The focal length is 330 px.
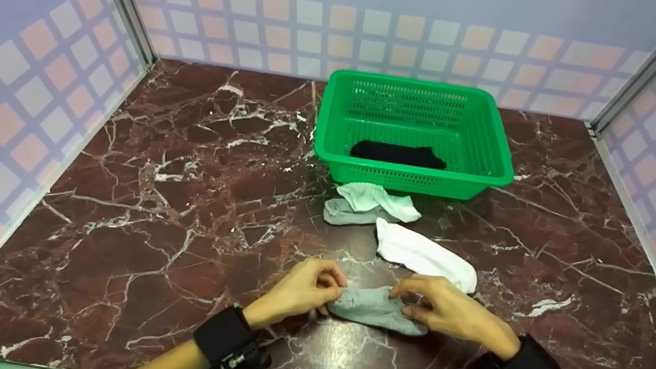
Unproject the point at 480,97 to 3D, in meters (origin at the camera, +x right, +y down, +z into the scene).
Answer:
(0.326, -0.186, 0.698)

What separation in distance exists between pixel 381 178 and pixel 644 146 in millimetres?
635

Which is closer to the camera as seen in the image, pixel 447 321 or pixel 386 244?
pixel 447 321

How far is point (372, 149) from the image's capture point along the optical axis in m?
0.676

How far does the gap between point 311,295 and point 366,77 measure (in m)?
0.490

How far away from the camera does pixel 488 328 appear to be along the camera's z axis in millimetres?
397

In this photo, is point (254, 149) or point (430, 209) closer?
point (430, 209)

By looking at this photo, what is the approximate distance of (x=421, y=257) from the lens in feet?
1.822

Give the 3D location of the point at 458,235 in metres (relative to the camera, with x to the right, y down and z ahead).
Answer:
(0.243, 0.096, 0.601)

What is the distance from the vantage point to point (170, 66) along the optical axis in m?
0.864

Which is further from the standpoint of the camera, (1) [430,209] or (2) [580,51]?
(2) [580,51]

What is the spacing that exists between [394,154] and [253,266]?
1.144 feet

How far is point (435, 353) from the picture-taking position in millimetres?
472

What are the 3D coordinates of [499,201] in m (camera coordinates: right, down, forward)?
(0.348, 0.034, 0.656)

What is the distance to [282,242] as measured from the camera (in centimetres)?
57.5

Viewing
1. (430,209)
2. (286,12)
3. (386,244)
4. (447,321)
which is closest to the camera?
(447,321)

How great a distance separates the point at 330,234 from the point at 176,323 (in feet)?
0.891

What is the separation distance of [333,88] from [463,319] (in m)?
0.481

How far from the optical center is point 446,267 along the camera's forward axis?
21.40 inches

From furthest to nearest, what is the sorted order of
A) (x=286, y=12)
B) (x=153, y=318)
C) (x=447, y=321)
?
1. (x=286, y=12)
2. (x=153, y=318)
3. (x=447, y=321)

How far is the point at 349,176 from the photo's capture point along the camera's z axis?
0.620 meters

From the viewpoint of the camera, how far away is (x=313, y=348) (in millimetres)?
472

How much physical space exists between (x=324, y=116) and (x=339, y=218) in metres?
0.192
